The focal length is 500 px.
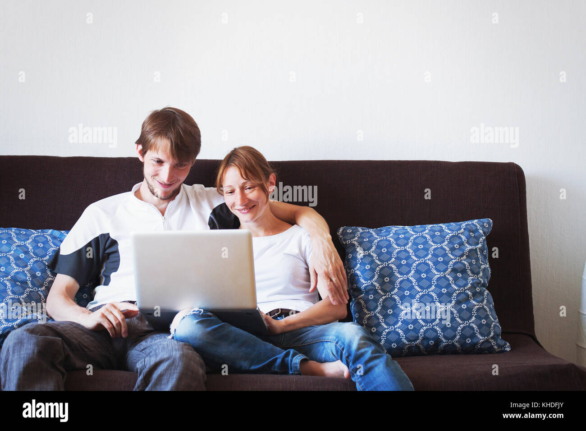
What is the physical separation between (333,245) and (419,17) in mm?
1141

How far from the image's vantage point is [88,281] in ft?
5.71

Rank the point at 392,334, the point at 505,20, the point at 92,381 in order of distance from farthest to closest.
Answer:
the point at 505,20 → the point at 392,334 → the point at 92,381

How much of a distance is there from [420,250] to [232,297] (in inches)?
28.2

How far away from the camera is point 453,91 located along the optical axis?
2.19 metres

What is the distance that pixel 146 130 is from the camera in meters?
1.72

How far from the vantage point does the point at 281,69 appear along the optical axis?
221cm

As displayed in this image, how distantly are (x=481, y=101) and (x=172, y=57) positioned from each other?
1386mm

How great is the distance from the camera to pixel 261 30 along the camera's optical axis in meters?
2.21

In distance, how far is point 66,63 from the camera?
2238mm

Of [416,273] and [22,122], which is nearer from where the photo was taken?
[416,273]

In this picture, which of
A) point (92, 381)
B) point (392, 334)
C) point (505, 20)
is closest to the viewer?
point (92, 381)

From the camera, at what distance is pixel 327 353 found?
4.73 feet

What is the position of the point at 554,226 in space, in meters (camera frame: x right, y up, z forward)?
(1.16, -0.05, 2.19)

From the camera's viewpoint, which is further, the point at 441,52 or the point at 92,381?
the point at 441,52

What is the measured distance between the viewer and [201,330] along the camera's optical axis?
1369mm

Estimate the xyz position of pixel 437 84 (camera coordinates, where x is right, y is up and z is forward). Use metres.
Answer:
(0.64, 0.58, 2.19)

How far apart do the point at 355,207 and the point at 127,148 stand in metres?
1.06

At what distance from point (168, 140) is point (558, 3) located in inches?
70.6

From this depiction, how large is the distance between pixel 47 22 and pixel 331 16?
1280 mm

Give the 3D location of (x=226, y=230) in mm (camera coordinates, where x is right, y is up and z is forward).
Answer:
(-173, -38, 1302)

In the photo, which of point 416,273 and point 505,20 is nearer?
point 416,273

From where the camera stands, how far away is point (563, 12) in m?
2.17
